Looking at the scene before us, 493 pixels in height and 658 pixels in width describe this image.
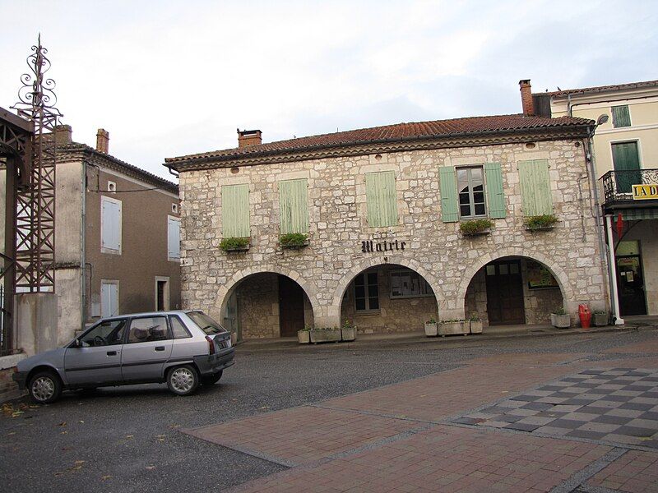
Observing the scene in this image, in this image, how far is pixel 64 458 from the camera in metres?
5.16

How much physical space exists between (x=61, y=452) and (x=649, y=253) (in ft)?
63.0

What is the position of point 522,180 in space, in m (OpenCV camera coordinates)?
(6.06, -2.07, 16.30)

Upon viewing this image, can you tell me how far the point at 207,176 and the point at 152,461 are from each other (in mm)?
13529

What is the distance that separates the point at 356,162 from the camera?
1691 cm

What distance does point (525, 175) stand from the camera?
53.5ft

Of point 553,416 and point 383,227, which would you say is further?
point 383,227

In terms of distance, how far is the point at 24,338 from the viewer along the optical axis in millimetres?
9602

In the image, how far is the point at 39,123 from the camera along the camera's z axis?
10.2 metres

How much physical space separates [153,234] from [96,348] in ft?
46.7

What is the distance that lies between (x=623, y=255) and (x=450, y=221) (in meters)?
7.16

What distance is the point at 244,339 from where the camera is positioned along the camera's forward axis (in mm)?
18781

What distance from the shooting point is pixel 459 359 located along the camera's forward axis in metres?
11.1

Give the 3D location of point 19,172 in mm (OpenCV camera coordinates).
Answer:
(-6050, -1438, 10172)

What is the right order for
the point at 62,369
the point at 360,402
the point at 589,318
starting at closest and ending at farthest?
the point at 360,402 → the point at 62,369 → the point at 589,318

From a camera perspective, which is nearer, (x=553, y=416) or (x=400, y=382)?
(x=553, y=416)

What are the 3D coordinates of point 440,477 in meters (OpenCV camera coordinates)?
(0.86, 1.79, 4.02)

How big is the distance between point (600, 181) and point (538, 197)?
273cm

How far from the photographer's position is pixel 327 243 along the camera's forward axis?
54.7 feet

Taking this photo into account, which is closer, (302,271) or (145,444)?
(145,444)

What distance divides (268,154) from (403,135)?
448 centimetres

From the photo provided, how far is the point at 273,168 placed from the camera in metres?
17.2

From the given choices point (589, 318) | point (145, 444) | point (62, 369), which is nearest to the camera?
point (145, 444)
